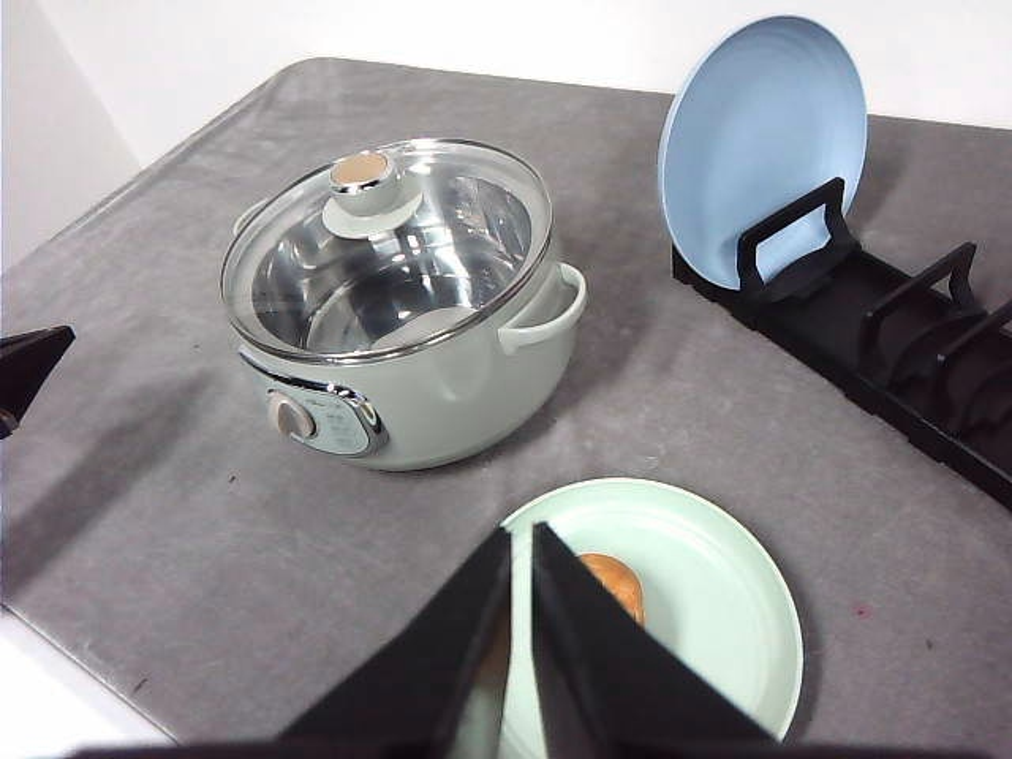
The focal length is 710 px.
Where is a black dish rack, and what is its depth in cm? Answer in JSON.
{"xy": [830, 320], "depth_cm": 55.7}
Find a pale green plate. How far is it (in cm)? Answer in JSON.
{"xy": [718, 604], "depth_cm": 42.9}
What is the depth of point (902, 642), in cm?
40.5
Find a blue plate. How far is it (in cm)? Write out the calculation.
Location: (767, 119)
Opposite edges: (664, 212), (857, 73)
Apparent size = √((857 - 664)² + (212 - 73)²) = 238 px
Physical size ≈ 19.1 cm
Depth = focal length × physical size / apparent size = 710 × 19.1 / 238 = 57.0 cm
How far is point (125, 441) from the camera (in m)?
0.609
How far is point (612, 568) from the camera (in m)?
0.408
